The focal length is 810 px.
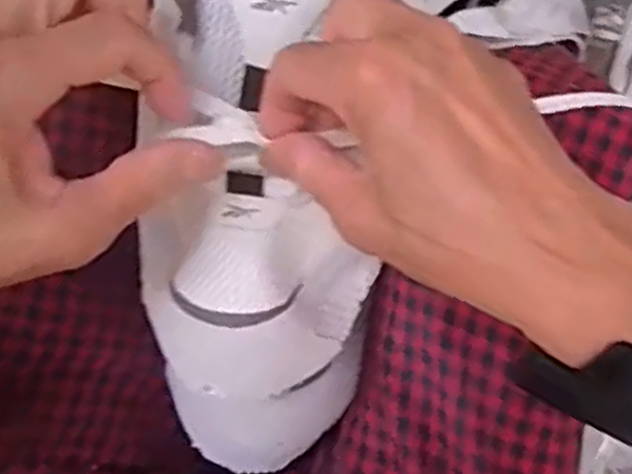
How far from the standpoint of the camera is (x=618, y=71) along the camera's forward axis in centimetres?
78.4

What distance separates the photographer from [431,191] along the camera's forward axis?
0.24 metres

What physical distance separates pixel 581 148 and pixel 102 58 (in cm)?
19.8

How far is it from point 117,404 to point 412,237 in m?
0.21

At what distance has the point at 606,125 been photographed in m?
0.34

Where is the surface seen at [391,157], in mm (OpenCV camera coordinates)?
(24, -25, 248)

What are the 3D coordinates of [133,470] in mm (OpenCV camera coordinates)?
(-86, 112, 410)

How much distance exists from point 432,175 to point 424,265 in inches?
1.21

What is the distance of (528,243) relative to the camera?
232 millimetres

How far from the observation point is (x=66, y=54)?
0.910 feet

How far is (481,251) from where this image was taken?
0.788ft

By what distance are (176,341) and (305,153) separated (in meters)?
0.10

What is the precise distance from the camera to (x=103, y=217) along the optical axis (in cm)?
29.1

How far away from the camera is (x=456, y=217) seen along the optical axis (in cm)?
24.1

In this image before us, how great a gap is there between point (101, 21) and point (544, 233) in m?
0.17

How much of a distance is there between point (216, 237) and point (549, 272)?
148 mm

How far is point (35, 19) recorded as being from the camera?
280mm

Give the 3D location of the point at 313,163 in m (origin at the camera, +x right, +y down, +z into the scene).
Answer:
(0.001, -0.027, 0.291)
